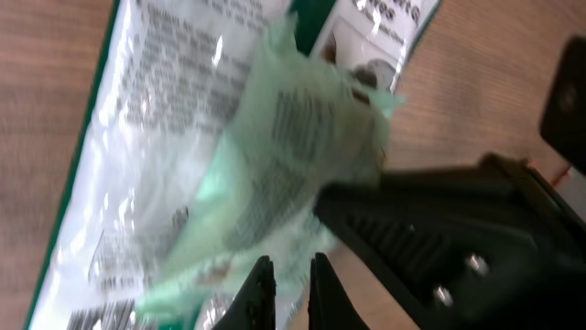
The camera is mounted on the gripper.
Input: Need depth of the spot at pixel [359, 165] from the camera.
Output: ~12.7 centimeters
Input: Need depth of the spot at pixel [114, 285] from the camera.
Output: ~13.4 centimeters
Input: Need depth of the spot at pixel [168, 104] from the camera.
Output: ~11.4 centimeters
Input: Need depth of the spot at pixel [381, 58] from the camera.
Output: ~14.6 centimeters
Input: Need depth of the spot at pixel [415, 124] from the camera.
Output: ~19.7 centimeters
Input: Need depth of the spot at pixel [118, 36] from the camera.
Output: ~10.0 centimeters
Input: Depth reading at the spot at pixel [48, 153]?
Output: ~10.6 centimeters
